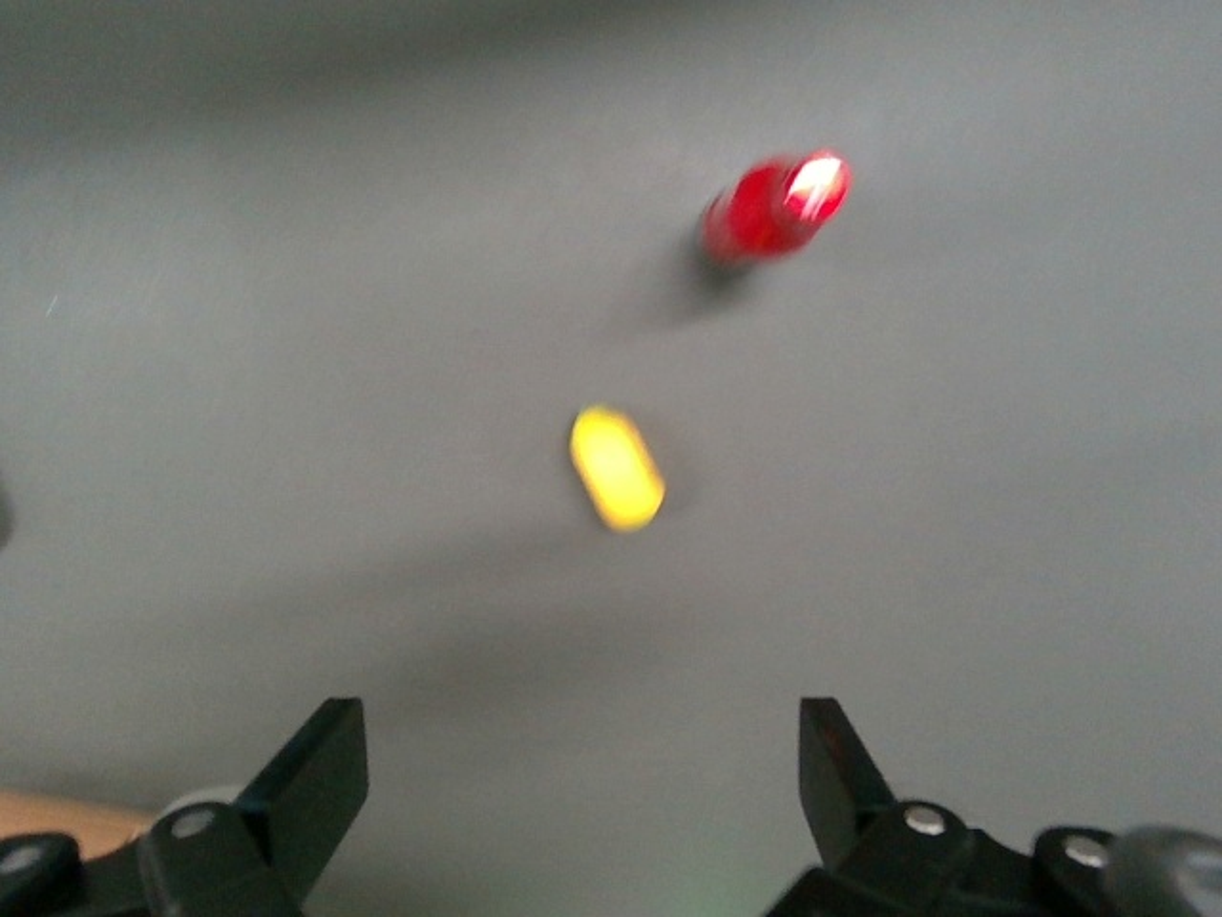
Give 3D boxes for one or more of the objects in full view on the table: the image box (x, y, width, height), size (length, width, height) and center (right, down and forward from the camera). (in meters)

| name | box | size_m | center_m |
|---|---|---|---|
| red bottle | [701, 149, 151, 117] | [0.049, 0.047, 0.166] | [0.081, -0.136, 0.417] |
| yellow capsule-shaped object | [571, 405, 95, 128] | [0.084, 0.048, 0.039] | [0.004, 0.005, 0.508] |

